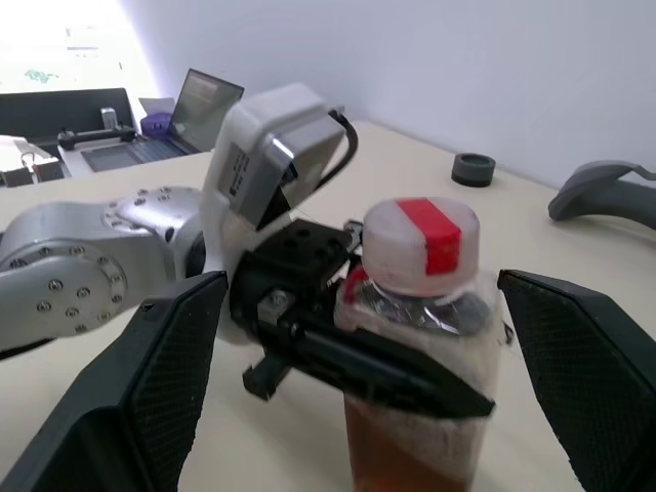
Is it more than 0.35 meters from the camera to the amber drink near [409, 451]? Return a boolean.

false

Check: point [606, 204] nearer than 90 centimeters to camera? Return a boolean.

true

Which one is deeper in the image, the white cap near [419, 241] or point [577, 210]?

The farther one is point [577, 210].

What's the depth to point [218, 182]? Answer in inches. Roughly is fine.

The camera is 6 inches from point [218, 182].

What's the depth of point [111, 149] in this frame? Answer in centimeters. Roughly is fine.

Roughly 111 centimeters from the viewpoint.

